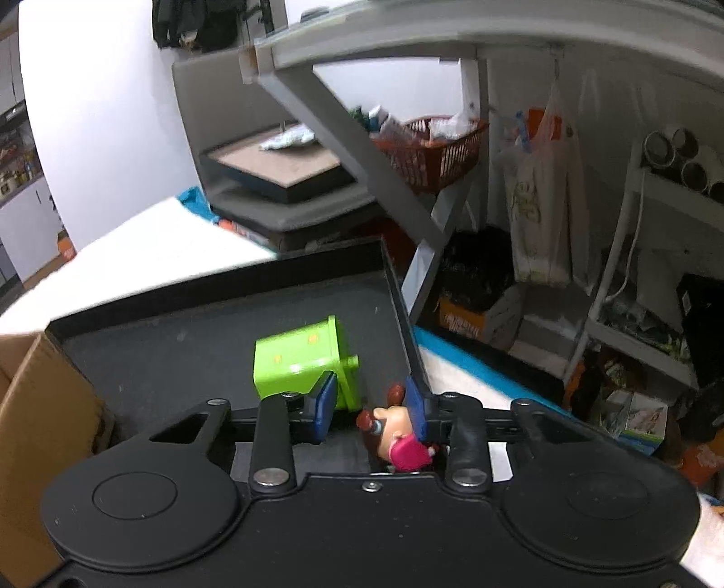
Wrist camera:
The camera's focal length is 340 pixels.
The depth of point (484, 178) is 0.65 m.
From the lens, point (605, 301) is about 0.43 m away.
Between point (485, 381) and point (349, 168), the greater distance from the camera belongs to point (349, 168).
